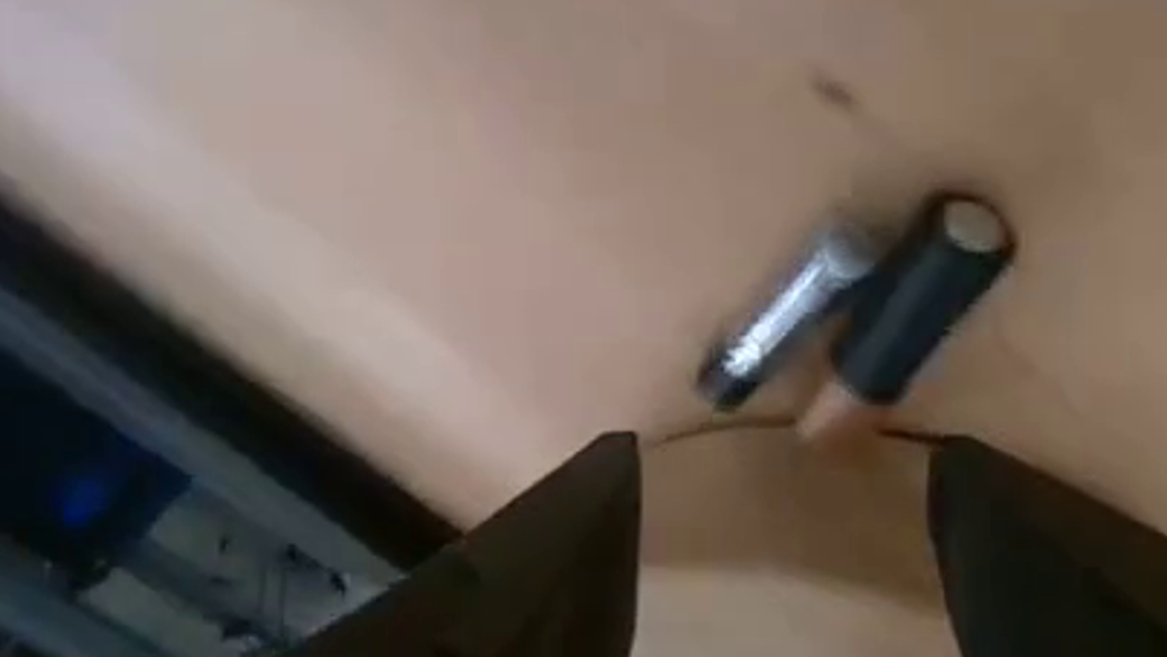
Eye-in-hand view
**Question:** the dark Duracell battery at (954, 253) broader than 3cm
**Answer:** no

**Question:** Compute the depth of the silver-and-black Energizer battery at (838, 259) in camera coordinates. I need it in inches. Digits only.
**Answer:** 5.4

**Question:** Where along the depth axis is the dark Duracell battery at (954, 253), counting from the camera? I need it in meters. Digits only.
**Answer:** 0.126

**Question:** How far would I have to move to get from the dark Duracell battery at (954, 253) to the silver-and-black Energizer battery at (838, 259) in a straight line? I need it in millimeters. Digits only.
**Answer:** 18

